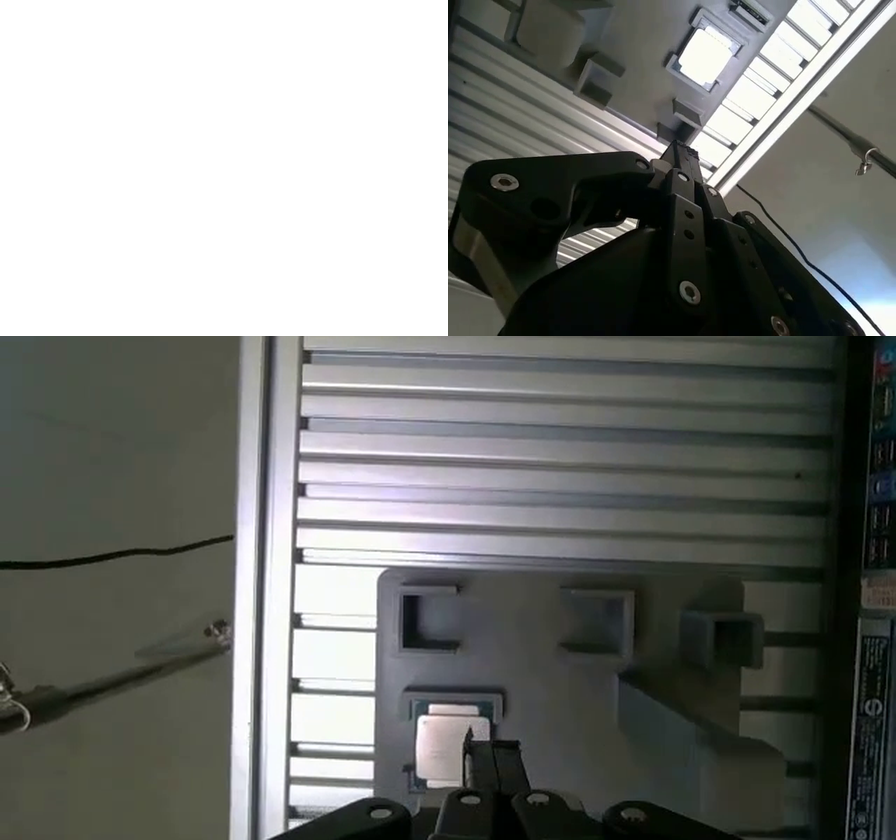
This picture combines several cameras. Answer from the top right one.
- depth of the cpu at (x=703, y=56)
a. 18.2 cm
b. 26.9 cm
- b
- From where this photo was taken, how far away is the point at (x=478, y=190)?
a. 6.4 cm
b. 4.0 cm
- a
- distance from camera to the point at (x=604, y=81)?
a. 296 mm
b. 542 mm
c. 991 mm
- a
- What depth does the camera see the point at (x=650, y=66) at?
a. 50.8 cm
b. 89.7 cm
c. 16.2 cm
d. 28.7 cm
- d
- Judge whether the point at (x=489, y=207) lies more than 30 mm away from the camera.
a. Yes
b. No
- a
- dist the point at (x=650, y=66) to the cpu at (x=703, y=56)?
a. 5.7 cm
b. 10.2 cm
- a
